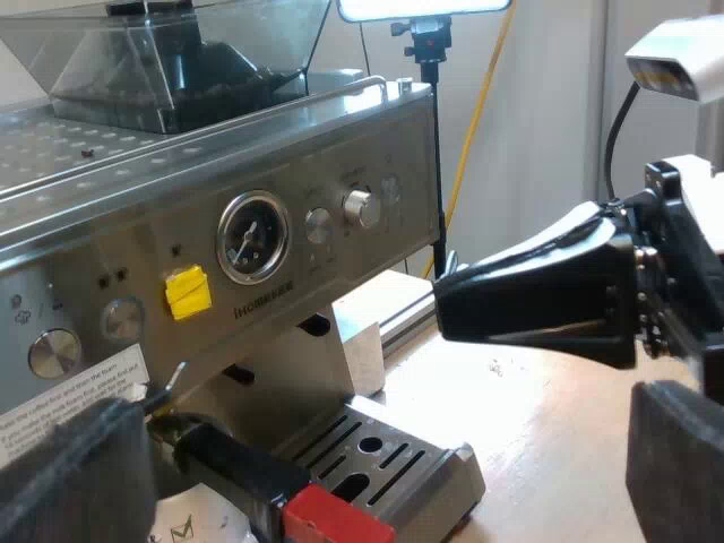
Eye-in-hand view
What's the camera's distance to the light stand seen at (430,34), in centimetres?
94.0 centimetres
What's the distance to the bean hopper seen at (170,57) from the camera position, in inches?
13.1 inches
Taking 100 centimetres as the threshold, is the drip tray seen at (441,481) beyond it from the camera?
no
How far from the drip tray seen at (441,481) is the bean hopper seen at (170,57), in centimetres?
33.3 centimetres
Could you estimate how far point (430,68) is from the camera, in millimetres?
965 millimetres
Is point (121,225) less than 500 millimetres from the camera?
yes
